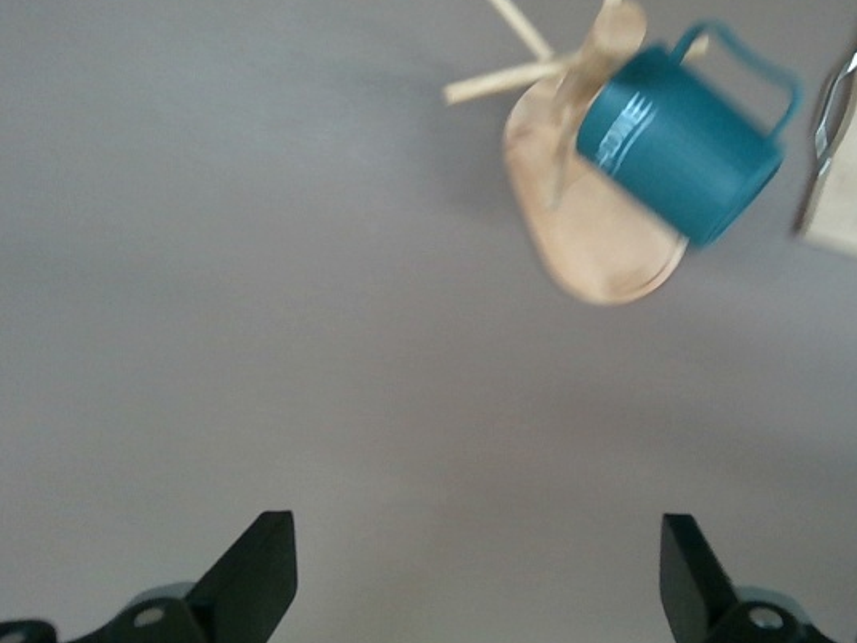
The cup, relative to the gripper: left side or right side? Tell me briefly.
Aligning the TCP with the cup requires a shift to the right.

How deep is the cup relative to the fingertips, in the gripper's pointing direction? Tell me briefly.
The cup lies ahead of the gripper tips, along the gripper axis, by 18.4 centimeters.

